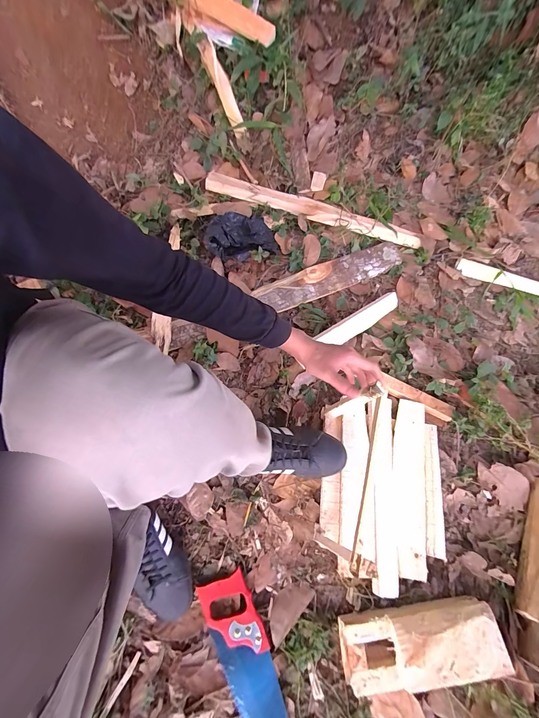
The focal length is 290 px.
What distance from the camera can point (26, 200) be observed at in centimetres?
22.7

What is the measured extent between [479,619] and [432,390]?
41.9cm

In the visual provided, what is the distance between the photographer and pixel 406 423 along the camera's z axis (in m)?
0.667

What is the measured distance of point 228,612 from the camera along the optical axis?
544mm

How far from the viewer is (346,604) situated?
1.842 ft

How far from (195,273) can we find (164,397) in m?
0.272

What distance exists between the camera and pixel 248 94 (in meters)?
0.845

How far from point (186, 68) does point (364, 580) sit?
4.420ft

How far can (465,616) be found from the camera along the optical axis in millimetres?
506

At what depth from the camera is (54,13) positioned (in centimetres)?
77.7

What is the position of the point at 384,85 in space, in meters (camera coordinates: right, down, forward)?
(0.338, -0.802, 0.852)

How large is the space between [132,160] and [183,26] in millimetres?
389

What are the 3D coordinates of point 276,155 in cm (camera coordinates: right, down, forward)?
(2.2, -61.7, 88.3)

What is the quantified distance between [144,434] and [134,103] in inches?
41.86

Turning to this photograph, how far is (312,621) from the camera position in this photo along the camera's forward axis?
546 mm

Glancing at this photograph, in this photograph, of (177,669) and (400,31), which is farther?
(400,31)

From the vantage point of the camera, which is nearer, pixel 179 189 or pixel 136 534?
pixel 136 534

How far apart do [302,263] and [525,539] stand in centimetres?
80.4

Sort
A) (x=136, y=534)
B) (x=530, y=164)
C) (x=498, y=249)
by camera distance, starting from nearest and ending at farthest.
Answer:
(x=136, y=534) < (x=498, y=249) < (x=530, y=164)

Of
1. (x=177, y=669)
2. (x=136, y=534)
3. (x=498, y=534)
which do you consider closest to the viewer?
(x=136, y=534)

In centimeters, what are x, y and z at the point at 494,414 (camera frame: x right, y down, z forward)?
(50.6, 12.4, 65.3)

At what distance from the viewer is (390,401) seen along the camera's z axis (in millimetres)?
695

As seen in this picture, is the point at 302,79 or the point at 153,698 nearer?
the point at 153,698
